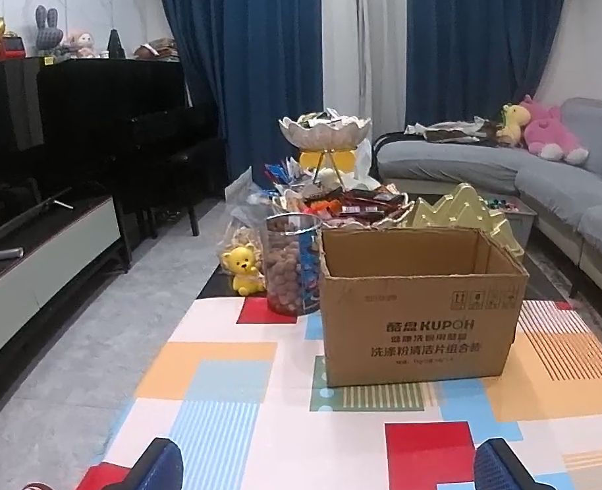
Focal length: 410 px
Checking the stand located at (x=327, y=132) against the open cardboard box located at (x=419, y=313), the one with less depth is the open cardboard box.
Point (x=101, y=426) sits 0.93 m from the camera.
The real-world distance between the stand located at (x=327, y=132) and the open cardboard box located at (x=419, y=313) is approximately 0.47 m.
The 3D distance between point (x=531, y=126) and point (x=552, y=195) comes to 1.06 m.
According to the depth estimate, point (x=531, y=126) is 2.30 m from the camera.
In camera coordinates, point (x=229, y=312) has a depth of 0.65 m.
